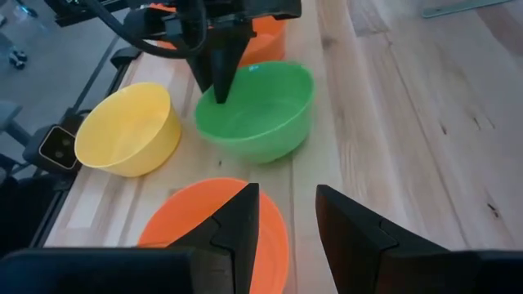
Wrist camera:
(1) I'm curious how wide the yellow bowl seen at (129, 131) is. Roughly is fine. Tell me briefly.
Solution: It's about 12 centimetres across.
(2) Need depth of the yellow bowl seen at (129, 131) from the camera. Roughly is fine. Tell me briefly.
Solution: I'd say 35 centimetres.
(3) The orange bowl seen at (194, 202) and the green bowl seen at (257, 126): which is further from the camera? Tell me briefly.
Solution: Looks like the green bowl.
